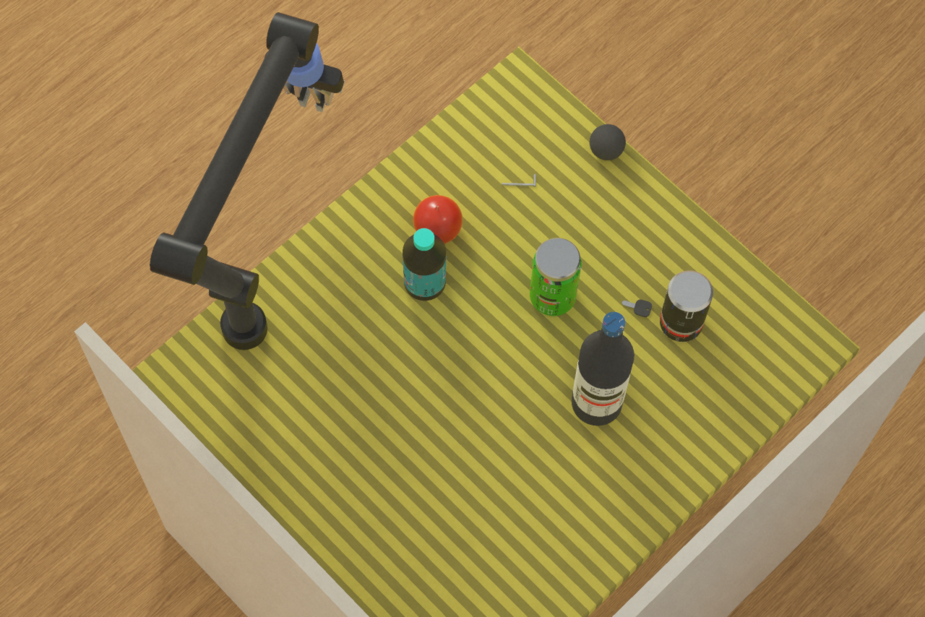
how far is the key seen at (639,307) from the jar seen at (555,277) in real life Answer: 0.6 ft
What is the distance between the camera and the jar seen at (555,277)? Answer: 8.9 ft
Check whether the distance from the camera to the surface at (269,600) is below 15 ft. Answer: yes
